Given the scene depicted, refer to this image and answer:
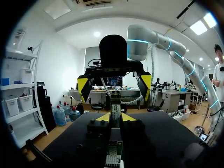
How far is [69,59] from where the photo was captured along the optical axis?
2226mm

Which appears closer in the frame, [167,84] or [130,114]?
[130,114]

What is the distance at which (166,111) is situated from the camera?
4.945ft

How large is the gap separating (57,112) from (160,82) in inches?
140.11

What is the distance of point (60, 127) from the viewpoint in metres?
1.100

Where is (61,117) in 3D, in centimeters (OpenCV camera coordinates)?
(-122.3, 70.8, 120.8)

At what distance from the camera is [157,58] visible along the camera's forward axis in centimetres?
264.3

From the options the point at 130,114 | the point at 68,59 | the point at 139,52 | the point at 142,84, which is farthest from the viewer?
the point at 68,59

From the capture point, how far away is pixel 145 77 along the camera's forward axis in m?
0.113

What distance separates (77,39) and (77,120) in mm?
2714

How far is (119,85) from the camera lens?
2.725 m

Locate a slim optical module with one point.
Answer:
(115,109)

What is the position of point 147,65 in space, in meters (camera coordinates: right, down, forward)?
(1.353, -0.860, 2.827)

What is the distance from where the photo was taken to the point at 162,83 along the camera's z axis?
2648mm

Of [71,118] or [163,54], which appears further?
[163,54]

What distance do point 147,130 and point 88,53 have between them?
3386 mm

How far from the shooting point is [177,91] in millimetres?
1717

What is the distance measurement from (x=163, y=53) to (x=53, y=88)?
434.3 centimetres
